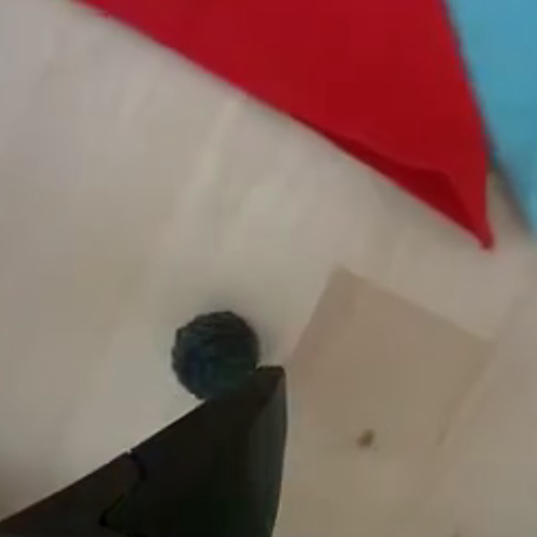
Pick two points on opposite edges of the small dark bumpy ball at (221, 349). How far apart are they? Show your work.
True span ≈ 2.2 cm
Edges: (178, 378), (252, 329)
Span in pixels = sqrt((252 - 178)^2 + (378 - 329)^2) = 89 px
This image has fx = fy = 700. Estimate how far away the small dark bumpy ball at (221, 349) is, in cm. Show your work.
Depth = focal length * true span / span in pixels = 700 * 2.2 / 89 = 17.3 cm
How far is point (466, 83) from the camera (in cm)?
18.0
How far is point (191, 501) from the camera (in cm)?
7.2
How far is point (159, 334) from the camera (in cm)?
18.8
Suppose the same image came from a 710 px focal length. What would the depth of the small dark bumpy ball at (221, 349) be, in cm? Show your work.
Depth = focal length * true span / span in pixels = 710 * 2.2 / 89 = 17.6 cm
